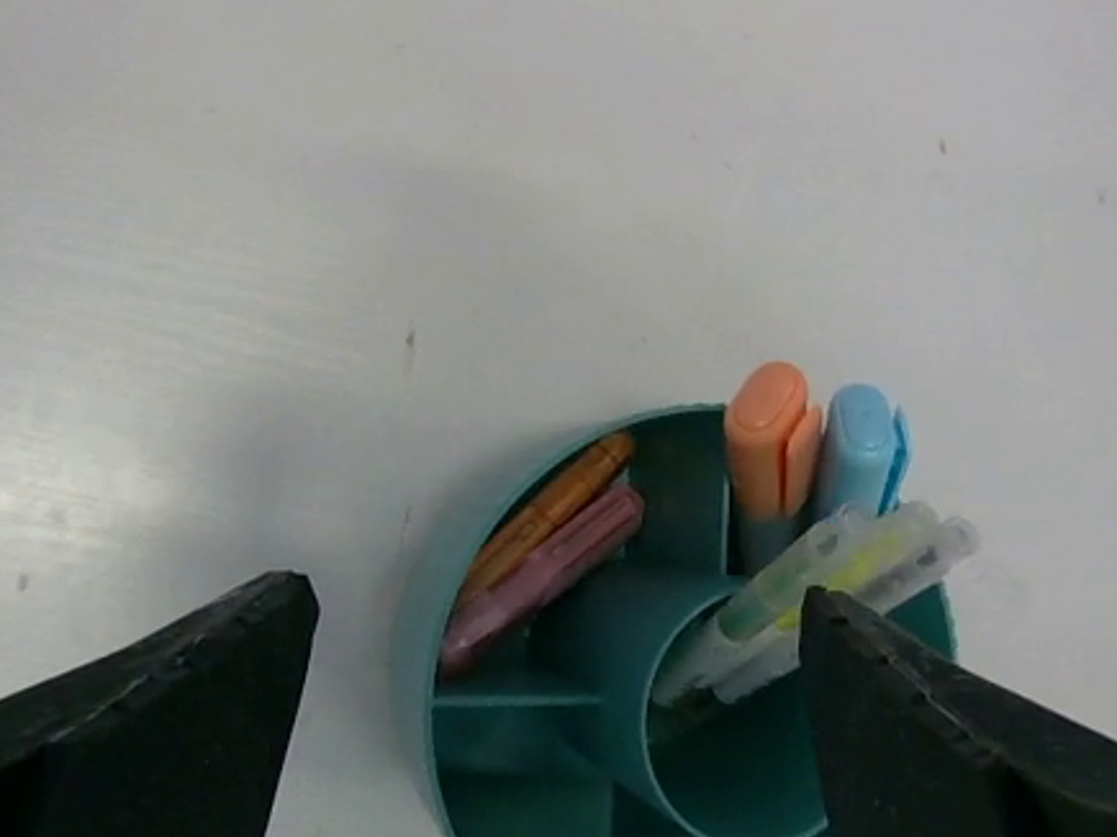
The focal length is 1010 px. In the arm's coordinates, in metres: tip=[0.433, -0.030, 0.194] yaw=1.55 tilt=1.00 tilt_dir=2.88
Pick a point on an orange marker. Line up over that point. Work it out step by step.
Orange marker: at (771, 424)
Going straight down, the gripper lands at: (430, 588)
Error right in the image ≈ 0.069 m
Error up in the image ≈ 0.038 m
Image right, in the arm's axes = (cos(yaw), sin(yaw)) = (cos(1.55), sin(1.55)) = (0.021, 1.000)
Image up, in the arm's axes = (-sin(yaw), cos(yaw)) = (-1.000, 0.021)
Move = error right * image right + error up * image up = 0.069 * (0.021, 1.000) + 0.038 * (-1.000, 0.021) = (-0.037, 0.070) m
New position = tip + move = (0.433, -0.030) + (-0.037, 0.070) = (0.396, 0.040) m
Length of the move = sqrt((-0.037)^2 + 0.070^2) = 0.079 m
Lined up already (within 0.02 m)? 0.079 >= 0.02, so no
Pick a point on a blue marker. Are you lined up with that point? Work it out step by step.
Blue marker: at (866, 432)
Going straight down, the gripper lands at: (430, 588)
Error right in the image ≈ 0.092 m
Error up in the image ≈ 0.037 m
Image right, in the arm's axes = (cos(yaw), sin(yaw)) = (cos(1.55), sin(1.55)) = (0.021, 1.000)
Image up, in the arm's axes = (-sin(yaw), cos(yaw)) = (-1.000, 0.021)
Move = error right * image right + error up * image up = 0.092 * (0.021, 1.000) + 0.037 * (-1.000, 0.021) = (-0.035, 0.093) m
New position = tip + move = (0.433, -0.030) + (-0.035, 0.093) = (0.398, 0.063) m
Length of the move = sqrt((-0.035)^2 + 0.093^2) = 0.099 m
Lined up (within 0.02 m)? 0.099 >= 0.02, so no
